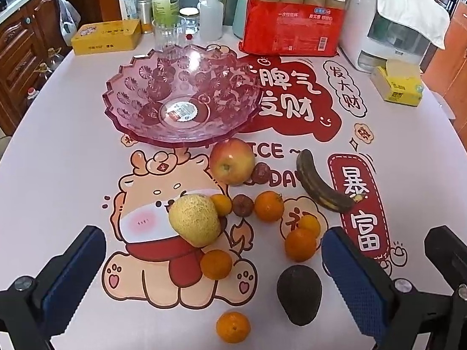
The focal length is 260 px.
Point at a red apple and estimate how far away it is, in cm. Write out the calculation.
Pixel: (232, 163)
Edges: (232, 138), (232, 185)
Size in the image = 185 - 138 = 47 px
Physical size ≈ 6.9 cm
Distance from the camera = focal length * physical size / size in the image = 260 * 6.9 / 47 = 38.2 cm
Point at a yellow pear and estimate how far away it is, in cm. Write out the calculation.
Pixel: (194, 220)
Edges: (183, 195), (206, 246)
Size in the image = sqrt((206 - 183)^2 + (246 - 195)^2) = 56 px
Physical size ≈ 6.9 cm
Distance from the camera = focal length * physical size / size in the image = 260 * 6.9 / 56 = 32.0 cm
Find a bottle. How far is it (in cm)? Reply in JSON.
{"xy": [166, 0], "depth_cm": 58.8}
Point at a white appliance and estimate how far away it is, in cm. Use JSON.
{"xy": [392, 21], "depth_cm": 45.9}
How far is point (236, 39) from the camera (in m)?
0.680
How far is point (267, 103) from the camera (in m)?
0.524
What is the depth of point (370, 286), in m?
0.065
